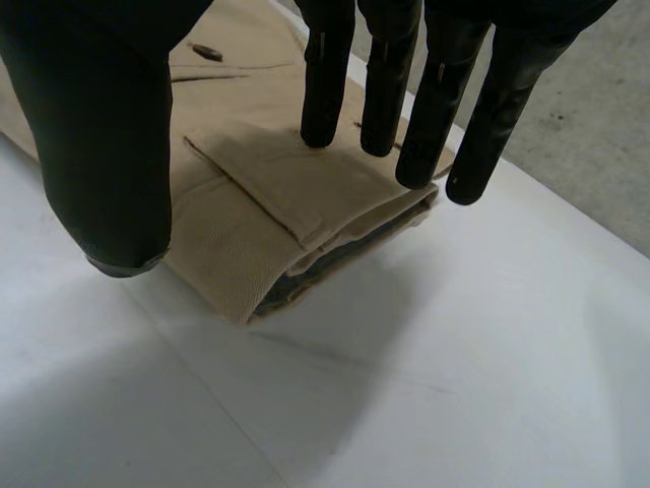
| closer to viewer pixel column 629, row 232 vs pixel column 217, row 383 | pixel column 217, row 383 |
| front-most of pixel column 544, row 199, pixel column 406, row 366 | pixel column 406, row 366 |
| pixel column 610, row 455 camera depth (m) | 0.165 |
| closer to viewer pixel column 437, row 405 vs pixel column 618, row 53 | pixel column 437, row 405 |
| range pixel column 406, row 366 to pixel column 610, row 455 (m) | 0.098 |
